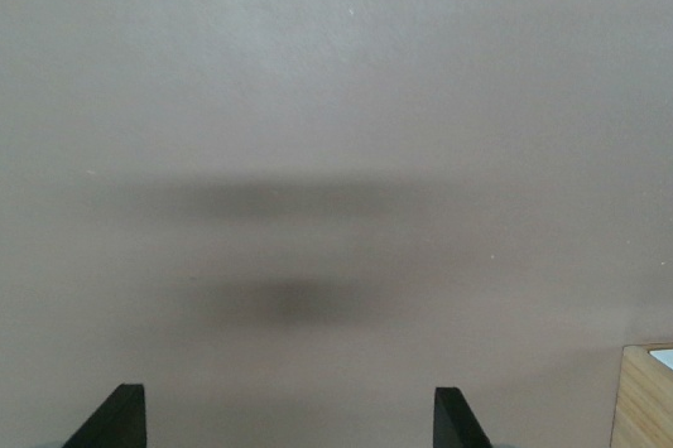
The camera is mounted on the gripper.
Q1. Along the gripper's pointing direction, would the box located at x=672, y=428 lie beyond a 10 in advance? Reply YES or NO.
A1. NO.

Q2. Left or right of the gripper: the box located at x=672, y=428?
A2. Right.

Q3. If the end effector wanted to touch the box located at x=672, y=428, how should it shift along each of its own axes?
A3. 11.0 in to the right, then 4.8 in down, then 7.8 in forward.

